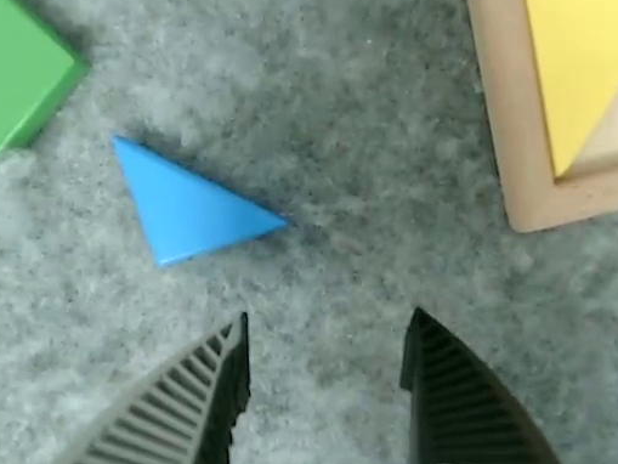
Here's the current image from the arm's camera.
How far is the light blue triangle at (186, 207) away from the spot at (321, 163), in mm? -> 35 millimetres.
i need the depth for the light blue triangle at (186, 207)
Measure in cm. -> 13.4 centimetres.
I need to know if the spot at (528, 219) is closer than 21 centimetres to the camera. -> Yes.
